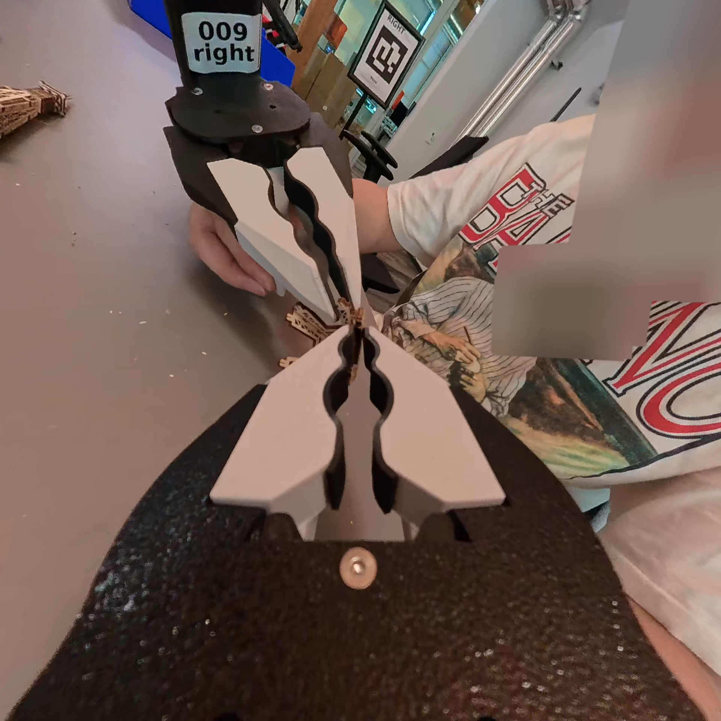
Prompt: Distance of the point at (39,71) from the lens? No need to be exact.
Response: Roughly 24 centimeters.

Prompt: What's the distance from my viewpoint to the point at (309,29)? No need to be exact.
Response: Roughly 285 centimeters.

Prompt: In this picture, how far from the camera is the point at (17,52)? No need to be exact.
Response: Roughly 24 centimeters.

Prompt: I need the actual distance from the point at (39,71) to the point at (309,70), not the on-screen one. No need to be exact.
Response: Roughly 531 centimeters.

Prompt: I'd like to know which is nearer the camera: the point at (381,257) or the point at (309,70).
Response: The point at (381,257).

